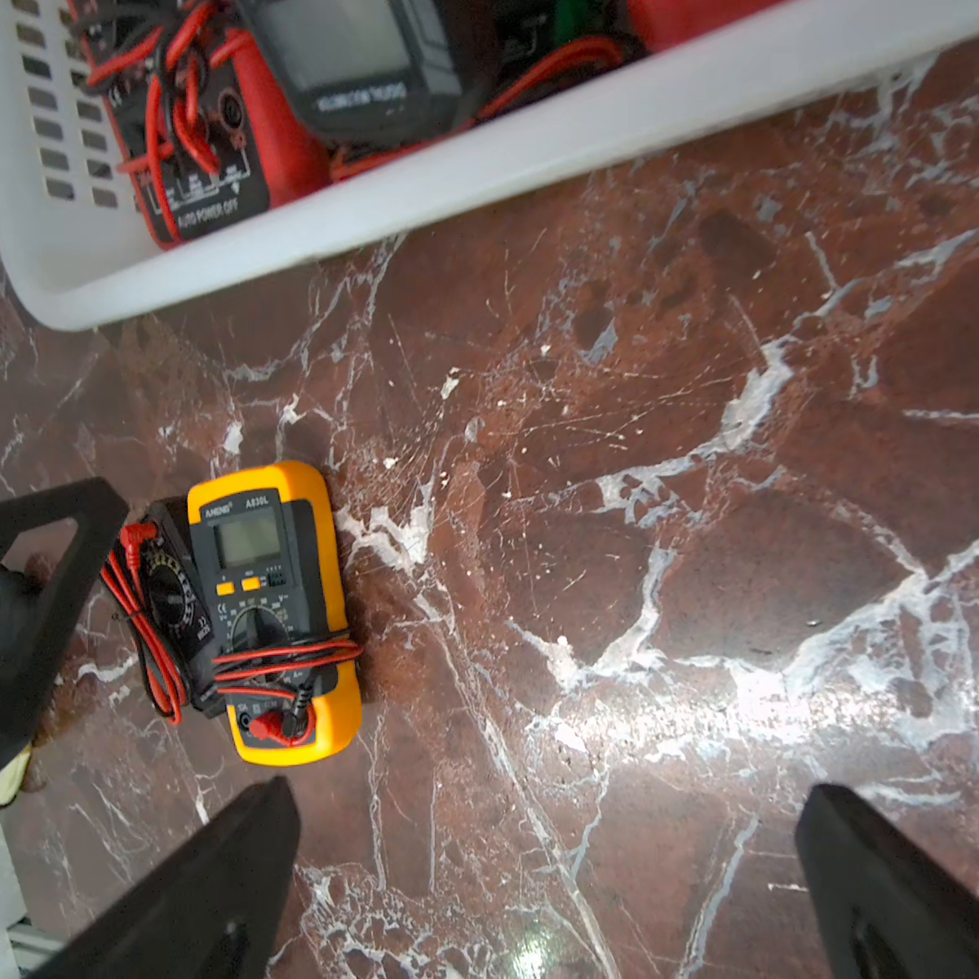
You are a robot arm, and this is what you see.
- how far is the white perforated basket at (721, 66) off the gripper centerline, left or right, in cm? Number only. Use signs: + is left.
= -3.0
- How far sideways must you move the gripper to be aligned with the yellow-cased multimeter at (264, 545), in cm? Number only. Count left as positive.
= 14.3
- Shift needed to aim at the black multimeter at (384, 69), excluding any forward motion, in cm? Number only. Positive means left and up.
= [4.0, 11.4]
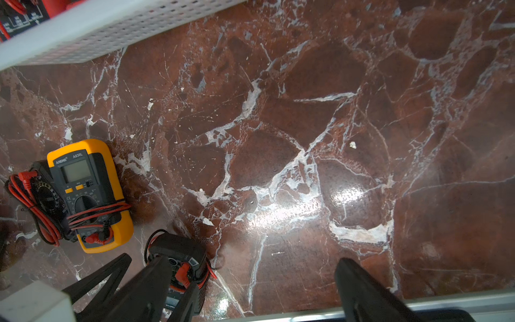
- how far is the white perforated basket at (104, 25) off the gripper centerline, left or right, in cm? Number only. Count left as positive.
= 9.1
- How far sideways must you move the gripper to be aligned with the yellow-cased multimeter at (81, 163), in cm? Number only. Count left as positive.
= 22.6
